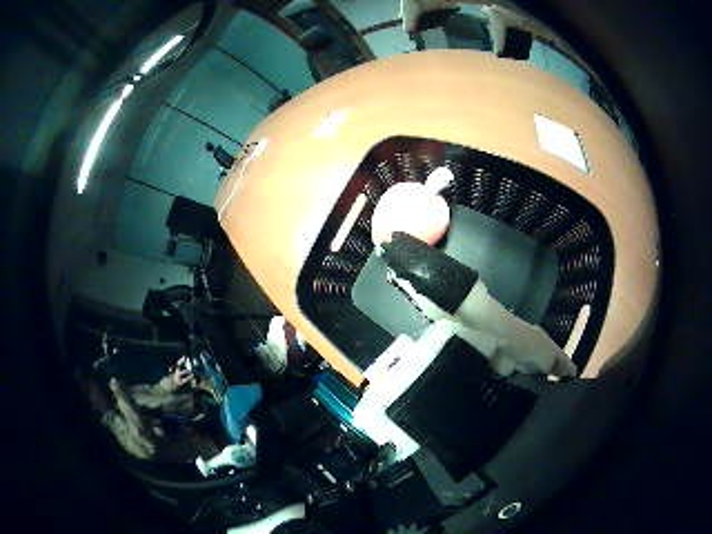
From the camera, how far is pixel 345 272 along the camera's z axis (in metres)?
0.317

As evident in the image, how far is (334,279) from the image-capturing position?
304mm

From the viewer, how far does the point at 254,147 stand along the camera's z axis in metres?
1.166

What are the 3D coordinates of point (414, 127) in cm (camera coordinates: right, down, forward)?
(16.5, -35.9, 35.2)

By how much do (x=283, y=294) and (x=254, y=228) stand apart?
41.4cm

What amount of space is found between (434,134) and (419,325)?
436 mm

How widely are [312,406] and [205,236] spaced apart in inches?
137.92

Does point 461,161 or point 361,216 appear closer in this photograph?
point 461,161

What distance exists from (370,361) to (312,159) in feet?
2.157

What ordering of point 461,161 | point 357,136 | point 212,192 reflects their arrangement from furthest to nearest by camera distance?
point 212,192
point 357,136
point 461,161

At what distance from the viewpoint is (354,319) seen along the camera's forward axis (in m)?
0.283

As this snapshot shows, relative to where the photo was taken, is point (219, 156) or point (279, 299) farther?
point (219, 156)

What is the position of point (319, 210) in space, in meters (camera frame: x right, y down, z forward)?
(-0.099, -0.150, 0.465)

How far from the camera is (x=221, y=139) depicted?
3064mm

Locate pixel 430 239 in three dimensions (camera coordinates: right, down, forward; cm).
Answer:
(10.8, -3.2, 21.9)

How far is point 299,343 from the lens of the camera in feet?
3.388

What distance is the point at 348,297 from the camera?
1.112 feet

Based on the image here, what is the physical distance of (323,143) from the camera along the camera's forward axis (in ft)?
1.800

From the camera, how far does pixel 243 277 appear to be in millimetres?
2436

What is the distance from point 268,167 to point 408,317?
99.7 cm

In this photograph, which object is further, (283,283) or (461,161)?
(283,283)

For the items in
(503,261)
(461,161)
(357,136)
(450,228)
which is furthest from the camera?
(357,136)

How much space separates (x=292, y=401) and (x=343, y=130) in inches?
39.89
